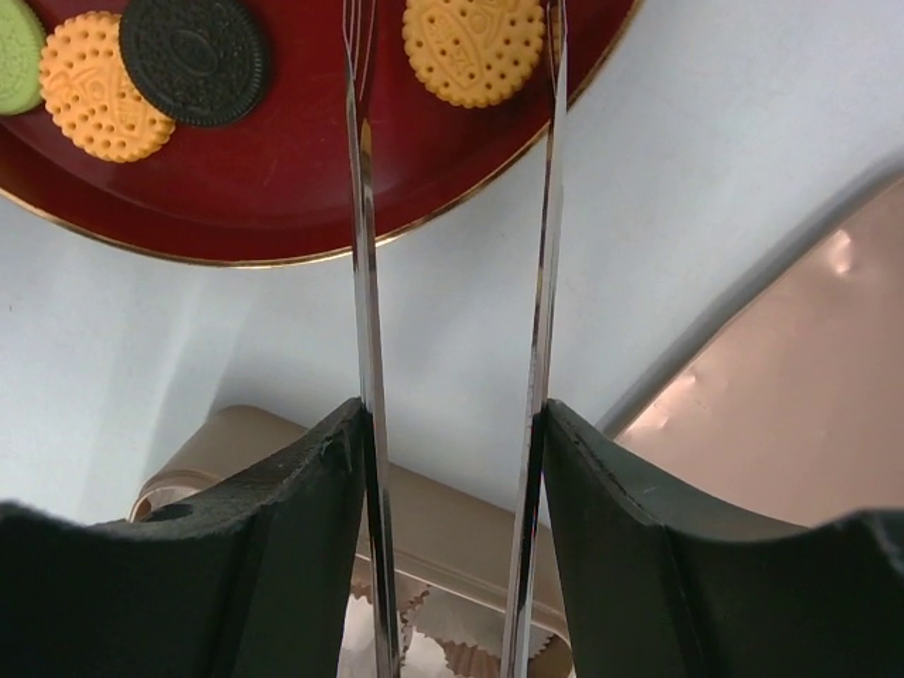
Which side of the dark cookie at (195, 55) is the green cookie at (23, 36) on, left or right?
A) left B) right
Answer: A
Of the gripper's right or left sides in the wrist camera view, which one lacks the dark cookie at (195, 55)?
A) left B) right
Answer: B
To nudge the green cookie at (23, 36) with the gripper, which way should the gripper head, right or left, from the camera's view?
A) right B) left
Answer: B
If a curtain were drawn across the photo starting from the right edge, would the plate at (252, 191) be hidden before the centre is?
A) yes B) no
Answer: B
